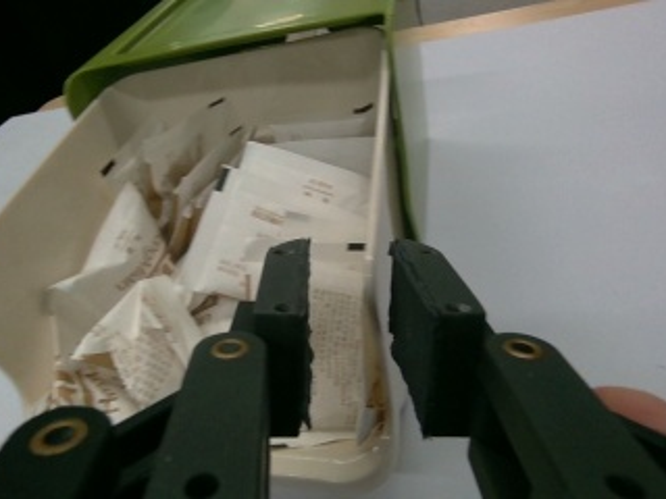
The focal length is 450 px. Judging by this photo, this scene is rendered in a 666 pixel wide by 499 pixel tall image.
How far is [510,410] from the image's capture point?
62 millimetres

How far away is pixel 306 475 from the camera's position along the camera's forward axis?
134 mm

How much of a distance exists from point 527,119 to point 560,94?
0.037 meters

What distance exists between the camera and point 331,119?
0.684ft

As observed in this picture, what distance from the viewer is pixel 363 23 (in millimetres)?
173

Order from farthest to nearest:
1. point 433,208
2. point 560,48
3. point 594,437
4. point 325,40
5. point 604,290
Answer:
point 560,48
point 433,208
point 604,290
point 325,40
point 594,437

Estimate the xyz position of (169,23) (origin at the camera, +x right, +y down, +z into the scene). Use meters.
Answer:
(-0.083, -0.115, 0.225)

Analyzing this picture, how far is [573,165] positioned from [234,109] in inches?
7.78

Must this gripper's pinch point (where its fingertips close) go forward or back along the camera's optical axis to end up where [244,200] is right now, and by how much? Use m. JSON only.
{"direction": "forward", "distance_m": 0.060}

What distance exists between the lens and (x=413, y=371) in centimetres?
8.4

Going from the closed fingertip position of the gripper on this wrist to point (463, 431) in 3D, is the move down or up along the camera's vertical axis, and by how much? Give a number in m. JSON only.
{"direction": "down", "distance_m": 0.026}

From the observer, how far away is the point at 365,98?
0.200 metres

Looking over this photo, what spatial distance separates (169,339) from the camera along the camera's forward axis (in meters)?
0.149

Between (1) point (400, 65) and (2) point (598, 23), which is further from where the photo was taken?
(2) point (598, 23)

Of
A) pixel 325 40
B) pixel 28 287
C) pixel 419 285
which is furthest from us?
pixel 325 40

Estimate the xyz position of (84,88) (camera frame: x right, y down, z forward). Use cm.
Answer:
(-11.0, -7.2, 19.5)

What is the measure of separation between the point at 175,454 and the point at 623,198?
0.264m

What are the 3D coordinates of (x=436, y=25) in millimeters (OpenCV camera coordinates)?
(112, -244, 495)

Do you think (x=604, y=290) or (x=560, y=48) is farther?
(x=560, y=48)

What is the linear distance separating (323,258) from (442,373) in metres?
0.092

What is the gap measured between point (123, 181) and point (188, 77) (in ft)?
0.184

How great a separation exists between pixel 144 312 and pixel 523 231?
0.625 ft

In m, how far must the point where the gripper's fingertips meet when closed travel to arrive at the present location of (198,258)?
0.077

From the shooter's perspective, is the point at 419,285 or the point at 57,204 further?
the point at 57,204

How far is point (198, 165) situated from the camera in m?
0.199

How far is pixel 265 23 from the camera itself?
7.01 inches

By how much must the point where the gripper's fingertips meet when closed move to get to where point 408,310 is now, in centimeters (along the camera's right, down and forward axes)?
(1.0, 0.5, -2.7)
